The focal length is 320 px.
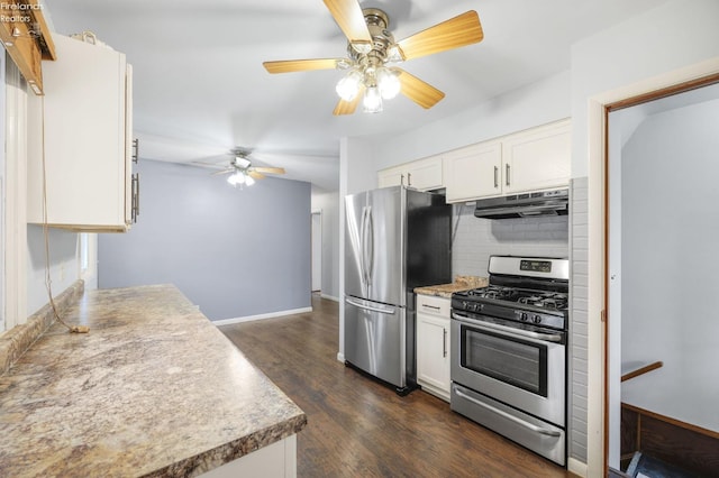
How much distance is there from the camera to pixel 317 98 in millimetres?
2555

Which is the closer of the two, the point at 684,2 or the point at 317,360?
the point at 684,2

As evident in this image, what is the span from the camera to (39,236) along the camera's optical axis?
4.35ft

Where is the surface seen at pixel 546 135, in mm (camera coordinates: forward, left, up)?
(2266, -1337, 743)

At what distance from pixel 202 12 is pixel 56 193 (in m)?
1.11

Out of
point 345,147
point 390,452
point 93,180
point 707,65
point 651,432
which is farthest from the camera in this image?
point 345,147

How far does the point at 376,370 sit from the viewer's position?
2959mm

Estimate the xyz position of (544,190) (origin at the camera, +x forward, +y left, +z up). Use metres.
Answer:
(2.26, -1.32, 0.35)

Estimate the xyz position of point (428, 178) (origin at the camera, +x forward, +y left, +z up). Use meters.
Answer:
(3.10, -0.68, 0.59)

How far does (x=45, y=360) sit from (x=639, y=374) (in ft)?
11.8

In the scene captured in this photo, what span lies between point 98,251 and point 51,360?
3917 millimetres

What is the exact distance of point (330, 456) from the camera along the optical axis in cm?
196

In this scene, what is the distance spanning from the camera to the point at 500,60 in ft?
6.64

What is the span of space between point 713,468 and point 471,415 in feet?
5.45

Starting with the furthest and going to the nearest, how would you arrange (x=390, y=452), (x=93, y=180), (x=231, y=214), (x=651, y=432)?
1. (x=231, y=214)
2. (x=651, y=432)
3. (x=390, y=452)
4. (x=93, y=180)

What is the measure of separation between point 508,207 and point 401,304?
1.18 meters

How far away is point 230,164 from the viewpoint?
4316 millimetres

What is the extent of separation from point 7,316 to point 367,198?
245cm

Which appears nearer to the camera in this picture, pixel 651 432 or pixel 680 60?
pixel 680 60

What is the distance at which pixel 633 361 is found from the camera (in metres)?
2.60

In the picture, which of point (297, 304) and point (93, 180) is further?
point (297, 304)

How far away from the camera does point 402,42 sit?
57.0 inches

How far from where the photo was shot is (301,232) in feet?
19.0
